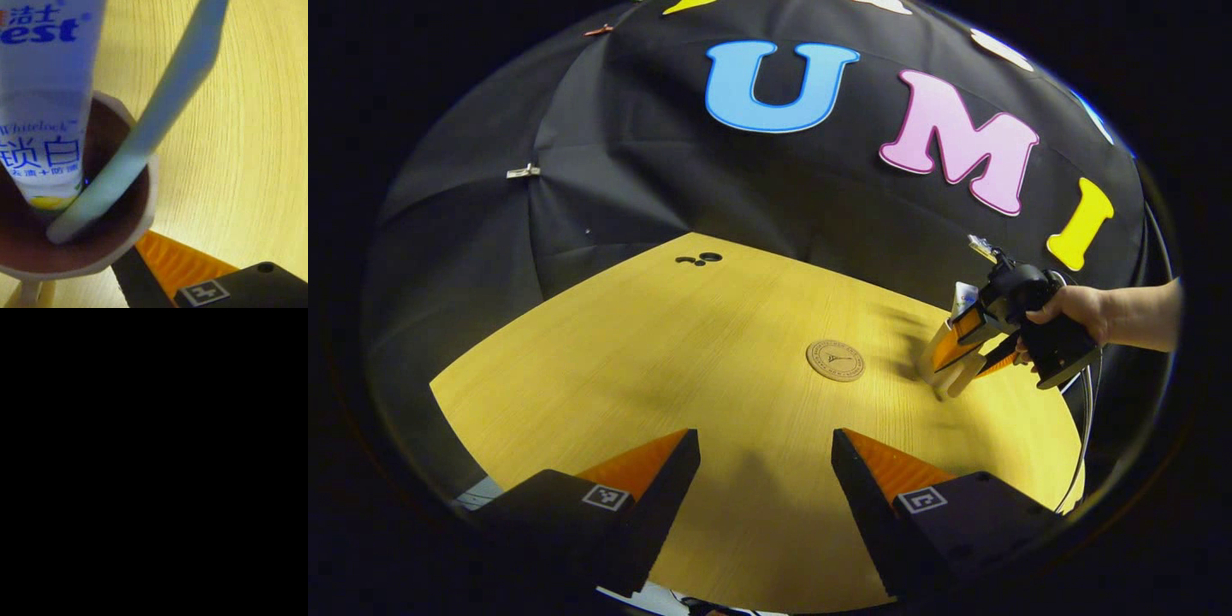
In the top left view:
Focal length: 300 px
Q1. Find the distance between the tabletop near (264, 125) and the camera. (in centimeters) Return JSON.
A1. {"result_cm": 23.1}

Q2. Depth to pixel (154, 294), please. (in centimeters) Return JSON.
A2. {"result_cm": 9.5}

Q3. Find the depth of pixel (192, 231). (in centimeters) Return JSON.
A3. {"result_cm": 20.7}

